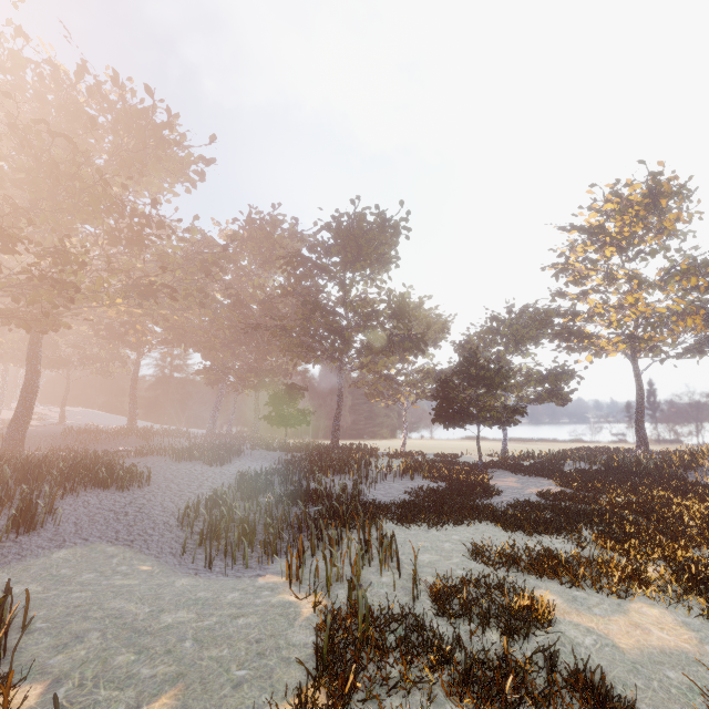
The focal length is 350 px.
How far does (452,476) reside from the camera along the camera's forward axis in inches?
938

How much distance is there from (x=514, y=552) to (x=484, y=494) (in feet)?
29.7

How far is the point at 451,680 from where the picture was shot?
5.75 metres

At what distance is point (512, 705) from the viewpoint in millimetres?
5523

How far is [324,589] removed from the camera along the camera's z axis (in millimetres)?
9156

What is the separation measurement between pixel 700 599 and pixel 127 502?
72.3 ft

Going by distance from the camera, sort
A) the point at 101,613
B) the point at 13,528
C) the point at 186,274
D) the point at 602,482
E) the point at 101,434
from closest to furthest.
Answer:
the point at 101,613 → the point at 13,528 → the point at 602,482 → the point at 186,274 → the point at 101,434

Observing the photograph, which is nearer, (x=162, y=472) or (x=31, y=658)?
(x=31, y=658)

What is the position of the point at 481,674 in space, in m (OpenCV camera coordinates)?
(2.07, 5.23, 5.80)

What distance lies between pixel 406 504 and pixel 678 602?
935cm

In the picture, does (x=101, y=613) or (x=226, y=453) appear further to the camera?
(x=226, y=453)

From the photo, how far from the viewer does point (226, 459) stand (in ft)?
104

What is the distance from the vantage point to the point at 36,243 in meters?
21.2

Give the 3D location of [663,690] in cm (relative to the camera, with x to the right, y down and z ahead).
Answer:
(510, 556, 586)

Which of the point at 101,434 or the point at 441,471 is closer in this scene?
the point at 441,471

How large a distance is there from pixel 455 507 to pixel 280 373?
151ft

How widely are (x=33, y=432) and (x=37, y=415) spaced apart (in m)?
23.3

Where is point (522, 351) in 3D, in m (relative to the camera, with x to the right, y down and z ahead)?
(20.96, -0.35, 44.28)

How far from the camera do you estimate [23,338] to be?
45062 mm

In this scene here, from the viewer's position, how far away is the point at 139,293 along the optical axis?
91.6 ft

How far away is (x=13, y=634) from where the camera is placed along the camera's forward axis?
7.29 metres

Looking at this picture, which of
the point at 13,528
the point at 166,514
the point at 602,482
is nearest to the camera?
the point at 13,528

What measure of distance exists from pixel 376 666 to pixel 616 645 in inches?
190
